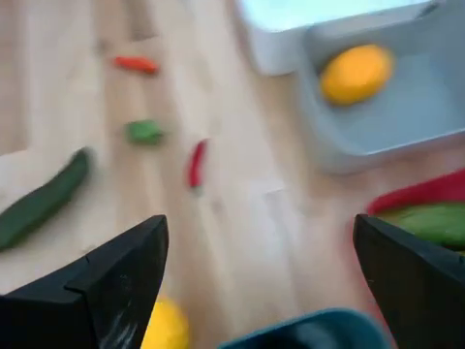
Prompt: Tell me the up/down offset of the red chili at column 133, row 63 relative to the end effector's line of sight in the wrist image. [inches]
Response: Relative to where the jaws point in the wrist view, the red chili at column 133, row 63 is 2.0 inches up.

Prompt: Tell me the up/down offset of the yellow lemon at column 356, row 74 relative to the end effector's line of sight in the wrist image. [inches]
Response: Relative to where the jaws point in the wrist view, the yellow lemon at column 356, row 74 is 1.6 inches up.

Prompt: Tell me the up/down offset of the grey bin at column 462, row 86 relative to the end effector's line of sight in the wrist image. [inches]
Response: Relative to where the jaws point in the wrist view, the grey bin at column 462, row 86 is 1.1 inches up.

Prompt: Would a move to the left bring the gripper in line with the red chili at column 133, row 63?
Response: yes

Prompt: Is the yellow lemon at column 356, row 74 positioned to the left or right of the gripper in this frame?
Response: The yellow lemon at column 356, row 74 lies to the gripper's right.

Prompt: Along the approach direction, how far is the yellow lemon at column 356, row 74 past the fingertips, in inches?
Response: Ignoring sideways offset, the yellow lemon at column 356, row 74 is ahead of the fingertips along the tool axis by 9.4 inches.

Prompt: Estimate depth: the red chili at column 133, row 63. [inches]
Response: Seen from the camera, the red chili at column 133, row 63 lies at a depth of 14.7 inches.

Prompt: For the grey bin at column 462, row 86, what's the left/right correction for the gripper, in inches?
Response: The side-to-side move that centers the gripper on the grey bin at column 462, row 86 is 9.6 inches to the right.

